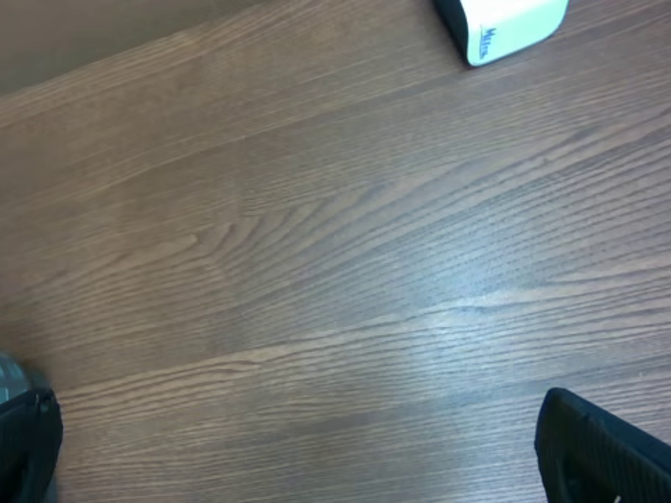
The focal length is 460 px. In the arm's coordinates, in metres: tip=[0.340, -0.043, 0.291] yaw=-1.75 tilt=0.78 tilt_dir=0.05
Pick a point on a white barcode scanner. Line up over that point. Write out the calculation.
White barcode scanner: pixel (495, 27)
Going straight down, the gripper lands at: (366, 398)
Gap right in the image ≈ 0.125 m
Gap up in the image ≈ 0.308 m
Image right, in the arm's axes = (cos(yaw), sin(yaw)) = (cos(-1.75), sin(-1.75)) = (-0.178, -0.984)
Image up, in the arm's axes = (-sin(yaw), cos(yaw)) = (0.984, -0.178)
Move = gap right · image right + gap up · image up = 0.125 · (-0.178, -0.984) + 0.308 · (0.984, -0.178) = (0.281, -0.178) m
Target = tip + move = (0.340, -0.043) + (0.281, -0.178) = (0.621, -0.221) m
Length of the move = √(0.281² + (-0.178)²) = 0.333 m
Lined up before the move (within 0.02 m)? 0.333 ≥ 0.02, so no
